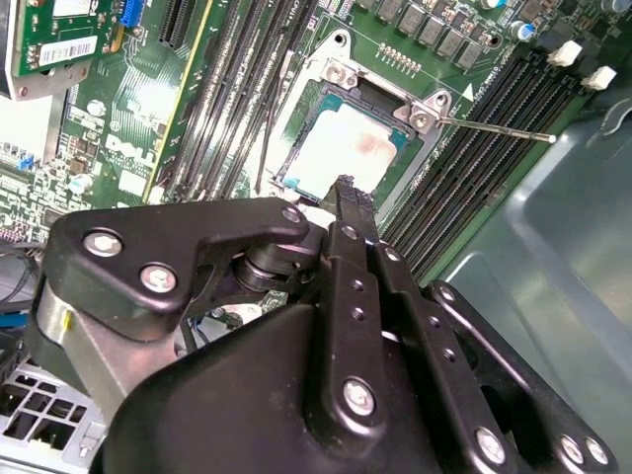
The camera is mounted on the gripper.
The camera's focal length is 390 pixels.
camera depth of pixel [98, 64]: 18.3 cm.
pixel [106, 386] depth estimate: 6.3 cm.
camera range gap pixel [155, 123] over pixel [62, 295]: 12.9 cm.
pixel [140, 140] farther than pixel [301, 34] by: 2.9 cm.
pixel [394, 122] z-depth: 19.1 cm.
d(pixel [394, 122], pixel [301, 34]): 5.9 cm.
